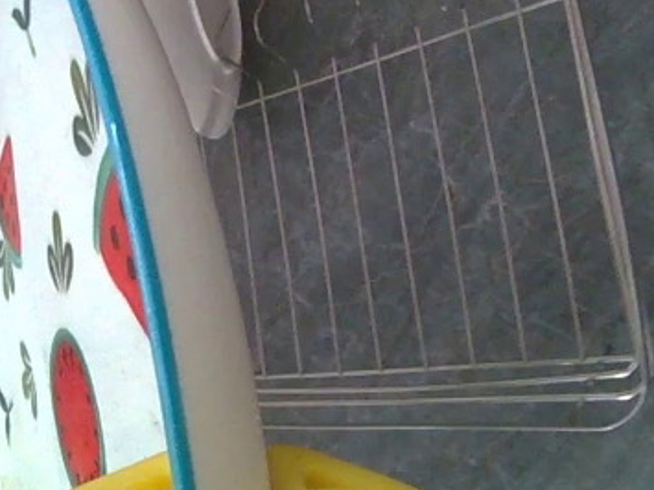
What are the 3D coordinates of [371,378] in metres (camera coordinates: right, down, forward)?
(0.028, 0.088, 0.488)

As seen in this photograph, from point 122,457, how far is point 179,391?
9.4 centimetres

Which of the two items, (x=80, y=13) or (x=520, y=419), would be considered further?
(x=520, y=419)

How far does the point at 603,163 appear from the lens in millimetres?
413

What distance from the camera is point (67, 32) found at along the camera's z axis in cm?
14.1

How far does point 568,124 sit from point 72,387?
0.34 meters

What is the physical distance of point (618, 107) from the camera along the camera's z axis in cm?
41.0

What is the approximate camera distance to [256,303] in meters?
0.54

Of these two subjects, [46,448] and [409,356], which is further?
[409,356]

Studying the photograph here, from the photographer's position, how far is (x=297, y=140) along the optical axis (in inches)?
20.44

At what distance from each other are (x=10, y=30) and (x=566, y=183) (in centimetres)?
33.8

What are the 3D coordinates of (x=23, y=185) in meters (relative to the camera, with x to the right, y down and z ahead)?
(-0.077, -0.015, 0.174)

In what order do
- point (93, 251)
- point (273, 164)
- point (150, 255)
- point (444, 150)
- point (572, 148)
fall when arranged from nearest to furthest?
point (150, 255)
point (93, 251)
point (572, 148)
point (444, 150)
point (273, 164)

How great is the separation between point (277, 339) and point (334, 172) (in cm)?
12.9

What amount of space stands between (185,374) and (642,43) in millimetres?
401

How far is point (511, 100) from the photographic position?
440 millimetres

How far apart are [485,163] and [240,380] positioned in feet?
1.30

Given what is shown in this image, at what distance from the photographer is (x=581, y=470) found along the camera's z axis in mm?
421

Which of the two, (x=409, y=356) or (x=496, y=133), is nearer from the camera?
(x=496, y=133)

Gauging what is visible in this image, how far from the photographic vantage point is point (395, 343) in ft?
1.57

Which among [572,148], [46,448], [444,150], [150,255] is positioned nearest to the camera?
[150,255]

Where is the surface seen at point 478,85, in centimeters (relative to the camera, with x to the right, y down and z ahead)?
(9.1, -9.8, 45.0)

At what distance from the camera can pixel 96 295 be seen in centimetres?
15.3
